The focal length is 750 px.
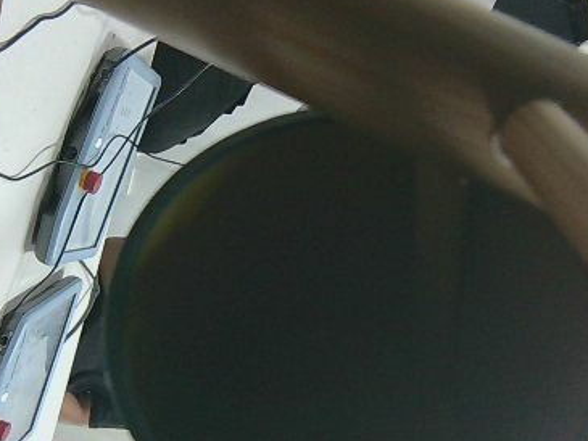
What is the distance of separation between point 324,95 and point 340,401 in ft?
0.23

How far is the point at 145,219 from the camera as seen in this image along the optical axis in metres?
0.12

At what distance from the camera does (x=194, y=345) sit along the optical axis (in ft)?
0.48

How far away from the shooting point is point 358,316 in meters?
0.16

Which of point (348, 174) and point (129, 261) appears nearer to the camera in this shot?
point (129, 261)

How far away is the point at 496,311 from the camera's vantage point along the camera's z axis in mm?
137

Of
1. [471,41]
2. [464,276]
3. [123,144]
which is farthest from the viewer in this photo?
[123,144]

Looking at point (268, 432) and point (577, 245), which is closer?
point (577, 245)

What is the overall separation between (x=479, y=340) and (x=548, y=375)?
1.7 cm

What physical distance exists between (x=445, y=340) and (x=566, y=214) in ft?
0.20

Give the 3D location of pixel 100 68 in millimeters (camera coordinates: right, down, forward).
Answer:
(-241, -189, 947)

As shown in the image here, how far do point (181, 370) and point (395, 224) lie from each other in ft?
0.17

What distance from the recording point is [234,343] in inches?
6.14

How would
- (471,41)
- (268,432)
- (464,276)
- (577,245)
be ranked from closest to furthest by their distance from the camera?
(577,245) → (471,41) → (464,276) → (268,432)

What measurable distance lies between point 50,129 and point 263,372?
2.562ft

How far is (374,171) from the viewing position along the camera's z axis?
142mm

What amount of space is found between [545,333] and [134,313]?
0.07 m

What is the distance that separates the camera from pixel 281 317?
0.524ft

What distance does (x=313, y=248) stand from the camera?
5.98 inches

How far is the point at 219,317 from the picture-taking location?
0.15 meters

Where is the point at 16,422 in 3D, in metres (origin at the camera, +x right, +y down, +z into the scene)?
(-0.423, 0.308, 1.120)

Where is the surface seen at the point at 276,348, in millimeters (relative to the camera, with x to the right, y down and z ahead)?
(-4, 28, 162)

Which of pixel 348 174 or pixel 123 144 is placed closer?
pixel 348 174
